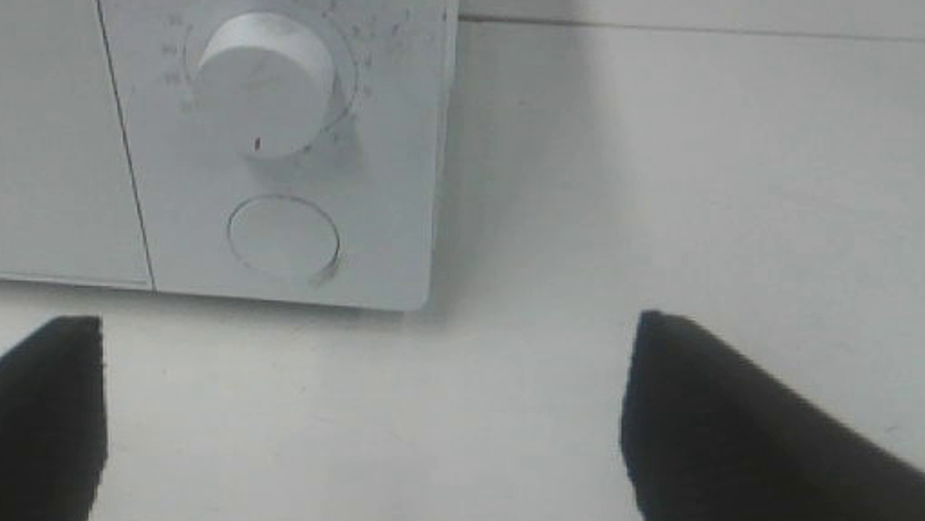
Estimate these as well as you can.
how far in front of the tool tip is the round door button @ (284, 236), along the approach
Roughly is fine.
0.16 m
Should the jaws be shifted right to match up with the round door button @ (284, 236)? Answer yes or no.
No
